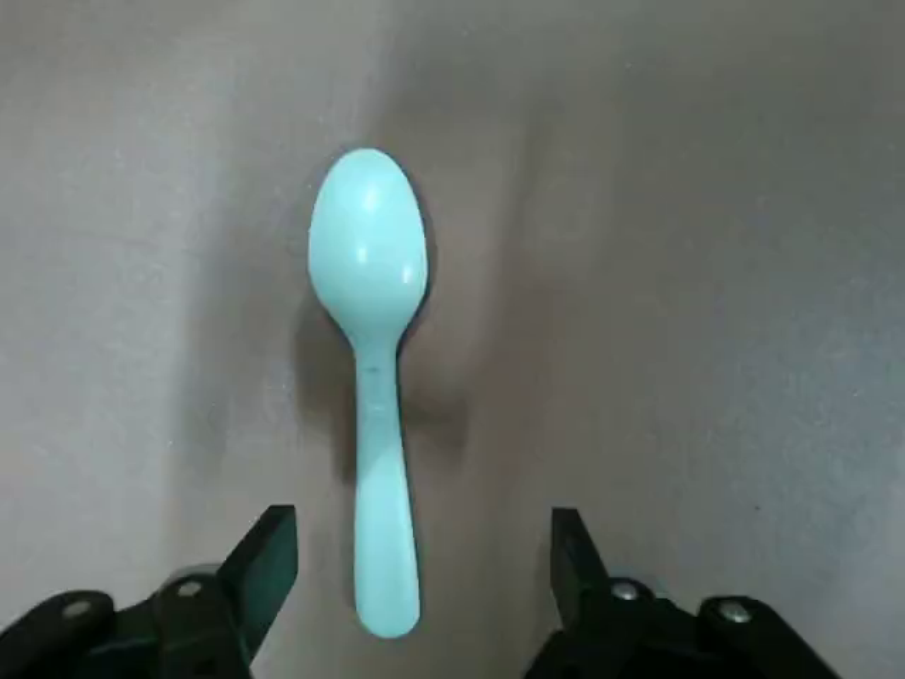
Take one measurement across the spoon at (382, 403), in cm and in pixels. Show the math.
True span: about 15.5 cm
Endpoints: (357, 149), (405, 634)
Span in the image = sqrt((405 - 357)^2 + (634 - 149)^2) = 487 px
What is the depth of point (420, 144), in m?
0.15
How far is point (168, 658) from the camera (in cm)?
7.6
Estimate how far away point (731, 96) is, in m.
0.15
